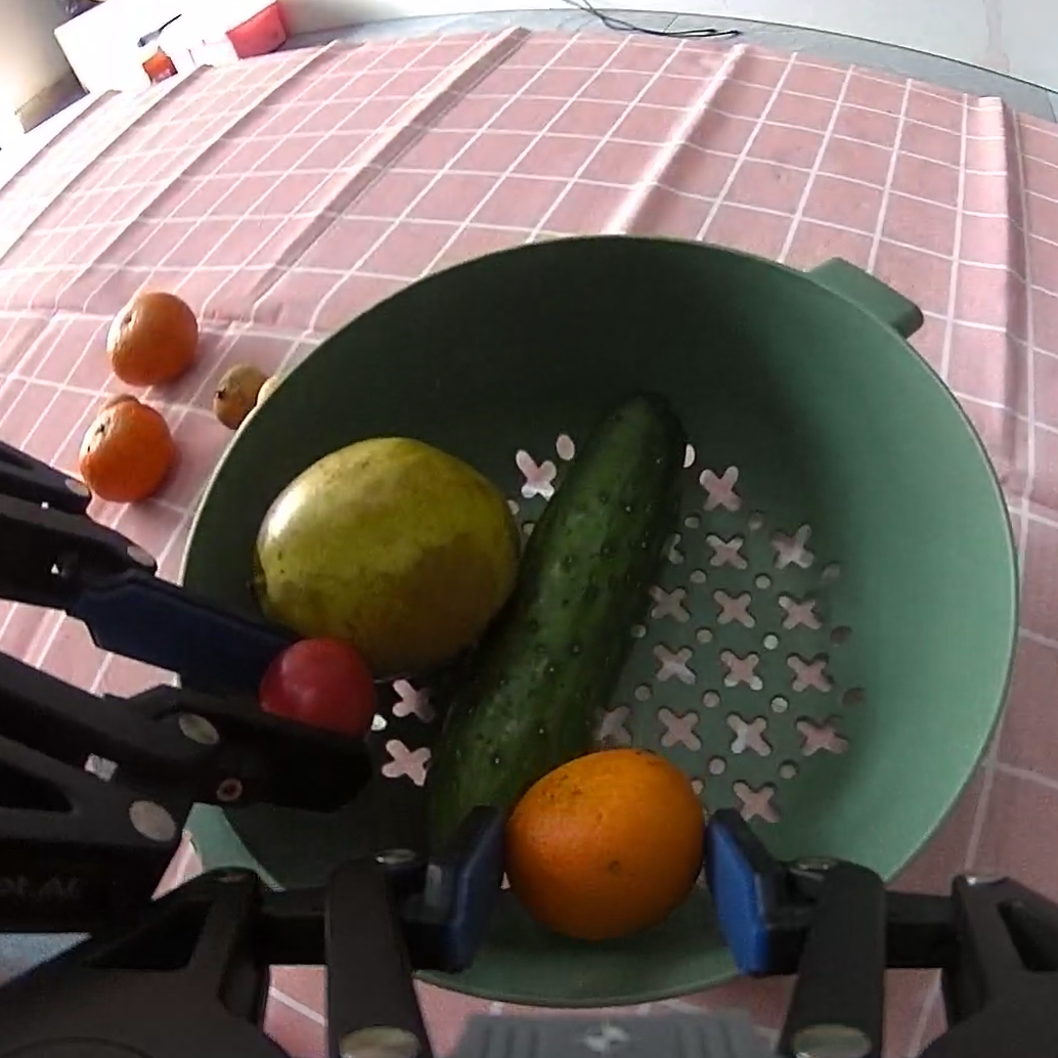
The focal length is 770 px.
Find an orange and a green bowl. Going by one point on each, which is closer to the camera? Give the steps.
Orange: pixel (605, 839), depth ≈ 13.3 cm
Green bowl: pixel (843, 654), depth ≈ 21.6 cm
Comparison: 13.3 < 21.6
Answer: orange
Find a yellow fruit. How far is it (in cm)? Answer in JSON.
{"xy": [389, 548], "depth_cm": 16.6}
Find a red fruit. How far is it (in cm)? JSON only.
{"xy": [314, 681], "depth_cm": 15.1}
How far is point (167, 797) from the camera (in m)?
0.093
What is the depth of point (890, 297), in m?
0.178
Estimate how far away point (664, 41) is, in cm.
39.9
